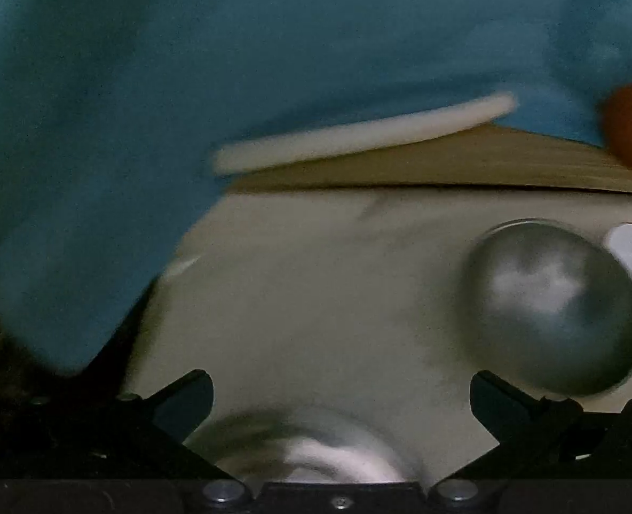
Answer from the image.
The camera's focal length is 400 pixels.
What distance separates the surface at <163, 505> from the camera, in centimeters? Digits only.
4.9

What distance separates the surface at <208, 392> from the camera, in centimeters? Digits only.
13.4

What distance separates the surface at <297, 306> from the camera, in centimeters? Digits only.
26.8

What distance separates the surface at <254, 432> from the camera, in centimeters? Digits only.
20.3

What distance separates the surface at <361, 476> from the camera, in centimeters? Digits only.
17.9

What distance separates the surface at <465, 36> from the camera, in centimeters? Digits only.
24.0

